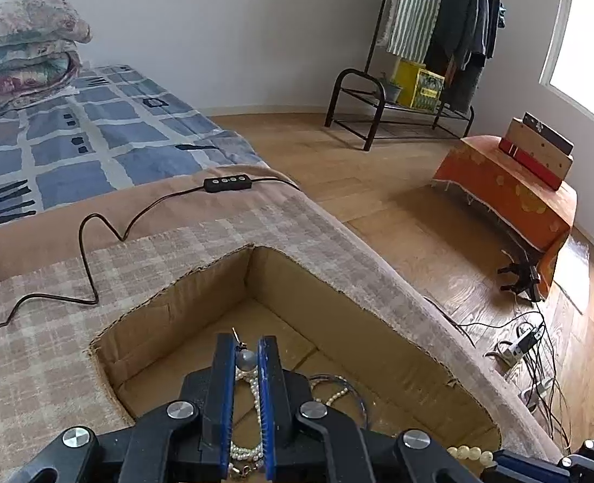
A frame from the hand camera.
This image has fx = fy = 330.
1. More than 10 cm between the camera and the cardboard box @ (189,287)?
Yes
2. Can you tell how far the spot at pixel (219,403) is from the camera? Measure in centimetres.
7.9
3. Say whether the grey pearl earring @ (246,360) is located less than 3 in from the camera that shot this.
No
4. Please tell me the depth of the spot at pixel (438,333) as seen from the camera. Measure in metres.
0.322
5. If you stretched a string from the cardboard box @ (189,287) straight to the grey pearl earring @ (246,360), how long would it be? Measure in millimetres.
125
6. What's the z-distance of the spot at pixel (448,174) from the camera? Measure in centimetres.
147.1
